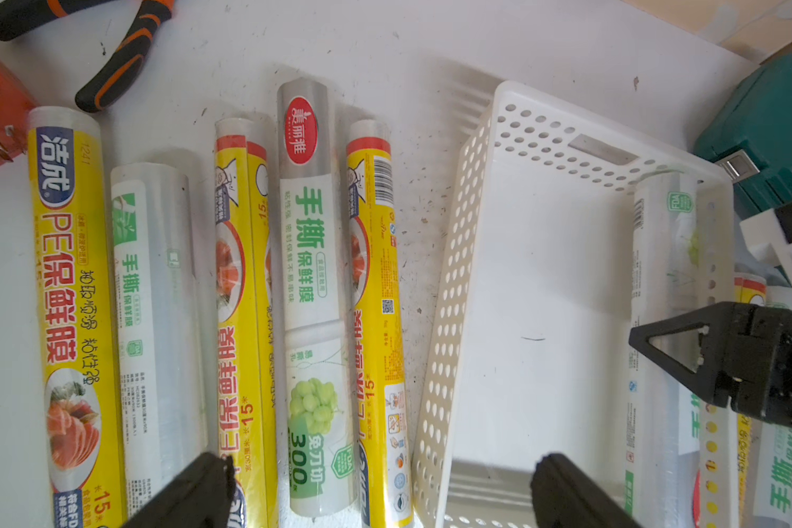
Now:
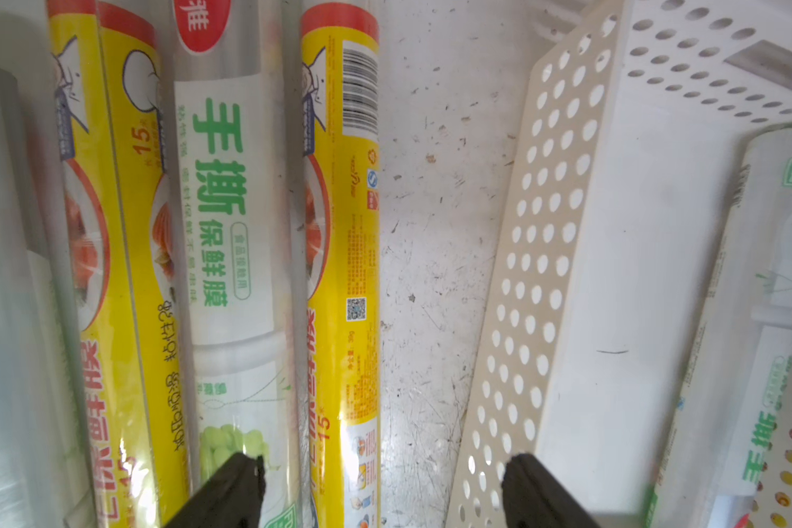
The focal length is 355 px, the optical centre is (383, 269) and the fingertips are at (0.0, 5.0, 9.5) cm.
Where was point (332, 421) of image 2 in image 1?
[376, 382]
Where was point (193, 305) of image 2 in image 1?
[290, 304]
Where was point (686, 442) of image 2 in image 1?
[640, 411]
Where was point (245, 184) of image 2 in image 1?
[323, 231]
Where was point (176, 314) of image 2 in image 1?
[274, 315]
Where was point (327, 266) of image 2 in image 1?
[369, 280]
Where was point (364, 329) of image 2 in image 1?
[393, 320]
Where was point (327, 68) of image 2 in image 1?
[365, 169]
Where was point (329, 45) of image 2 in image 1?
[366, 158]
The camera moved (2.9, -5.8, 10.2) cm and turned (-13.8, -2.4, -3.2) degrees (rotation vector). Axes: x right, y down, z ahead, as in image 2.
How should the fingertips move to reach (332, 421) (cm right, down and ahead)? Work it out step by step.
Same point in image 1: (376, 382)
Lens distortion: small
With the camera's turn undone = (376, 382) rotated by (13.8, 2.4, 3.2) degrees = (387, 293)
Shift in y = 293 - 421 = -128 px
Pixels from centre = 293 - 269 = 24 px
Depth = (focal length * move down - pixels from centre * move ahead) / shift = (355 * (-5.8) - 24 * 10.2) / (-128) = (-2059 - 244.8) / (-128) = -2303.8 / (-128) = 18.0 cm
Right of the camera ≈ -2.6 cm
Down from the camera ≈ 7.2 cm
From the fingertips = (right, down, depth) - fingertips = (-2.6, 7.2, 18.0) - (0.0, 5.0, 9.5) = (-2.6, 2.2, 8.5) cm
Would the fingertips close on that exact spot? no
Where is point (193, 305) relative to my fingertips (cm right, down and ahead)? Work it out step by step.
Same point in image 1: (290, 304)
Lens distortion: small
With the camera's turn undone = (290, 304) rotated by (13.8, 2.4, 3.2) degrees = (306, 213)
Shift in x = 306 - 193 = 113 px
Pixels from centre = 306 - 383 = -77 px
Depth = (focal length * move right - pixels from centre * move ahead) / shift = (355 * 2.9 - (-77) * 10.2) / 113 = (1029.5 - (-785.4)) / 113 = 1814.9 / 113 = 16.1 cm
Right of the camera = (x - centre x) * depth / focal length = (193 - 383) * 16.1 / 355 = -8.6 cm
Down from the camera = (y - centre y) * depth / focal length = (305 - 269) * 16.1 / 355 = 1.6 cm
From the fingertips = (right, down, depth) - fingertips = (-8.6, 1.6, 16.1) - (0.0, 5.0, 9.5) = (-8.6, -3.4, 6.6) cm
Would the fingertips close on that exact spot? no
